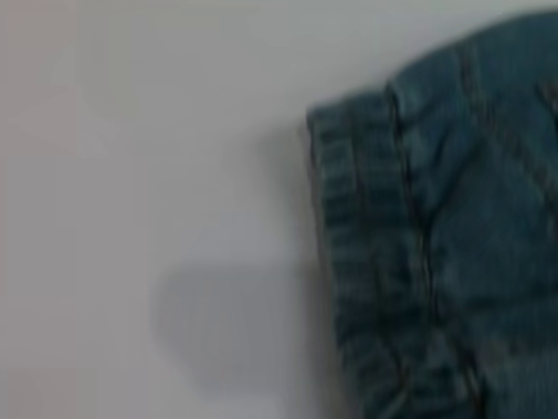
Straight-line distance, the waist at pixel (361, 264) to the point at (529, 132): 11.7 cm.
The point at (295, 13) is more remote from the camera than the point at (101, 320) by 9.1 cm.
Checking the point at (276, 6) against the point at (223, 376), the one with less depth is the point at (223, 376).
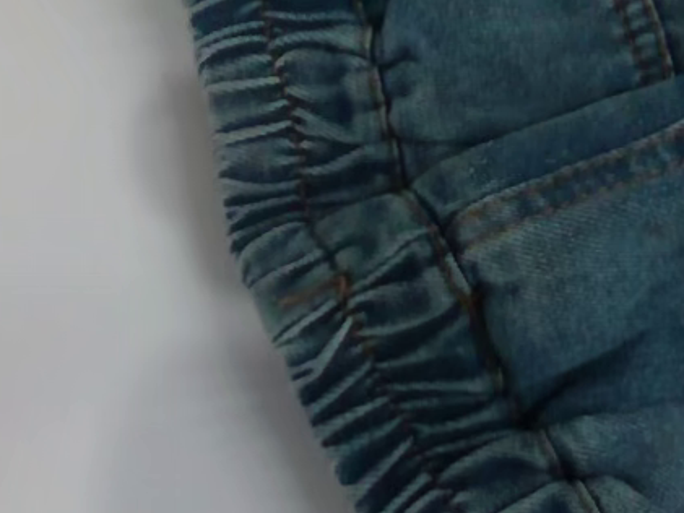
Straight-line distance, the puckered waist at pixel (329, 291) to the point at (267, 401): 3.1 cm.
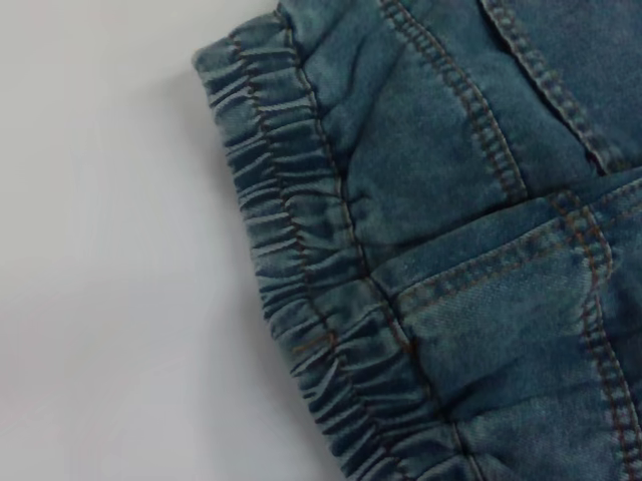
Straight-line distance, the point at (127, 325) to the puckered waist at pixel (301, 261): 7.6 cm.
